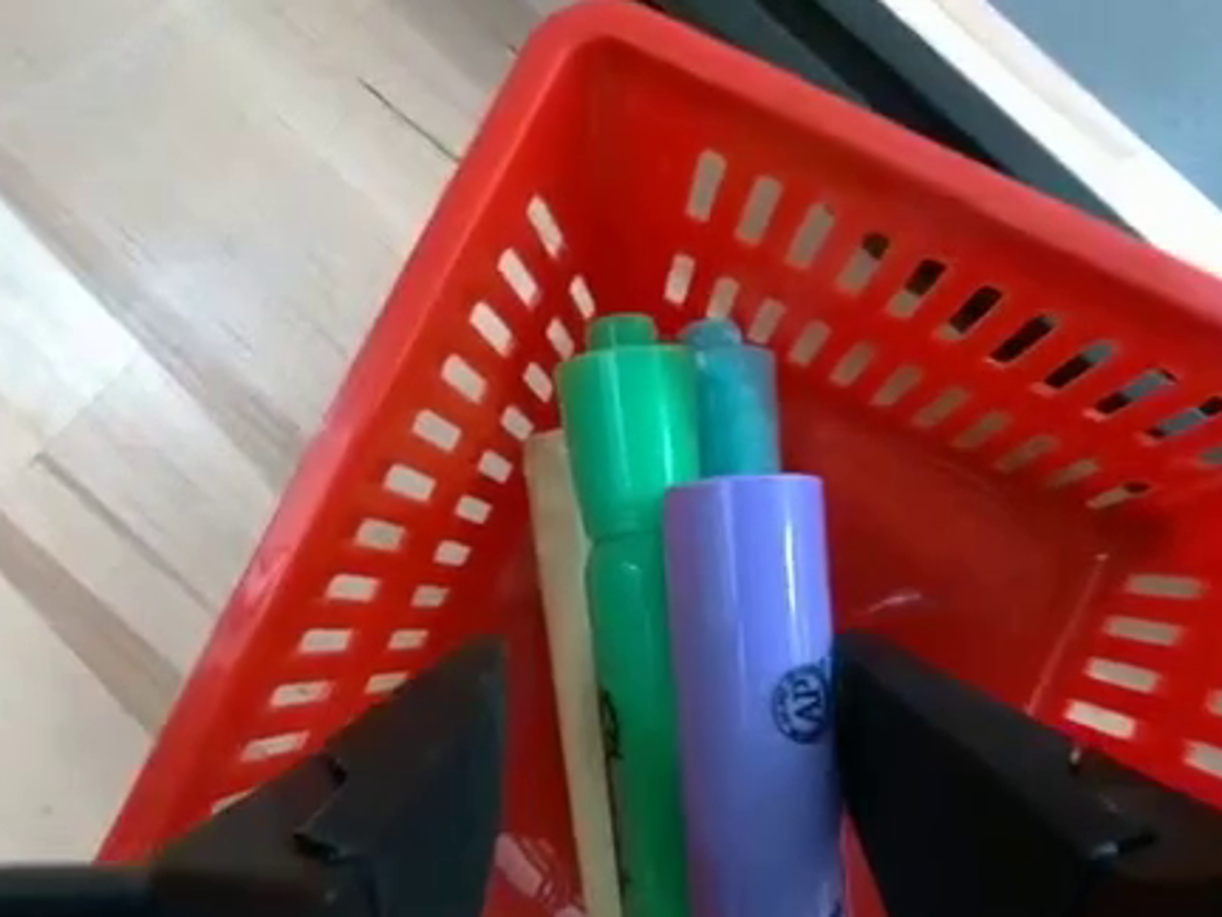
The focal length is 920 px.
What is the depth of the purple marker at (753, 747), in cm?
10.0
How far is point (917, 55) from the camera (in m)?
0.130
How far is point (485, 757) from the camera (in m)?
0.091
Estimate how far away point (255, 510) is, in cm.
15.0
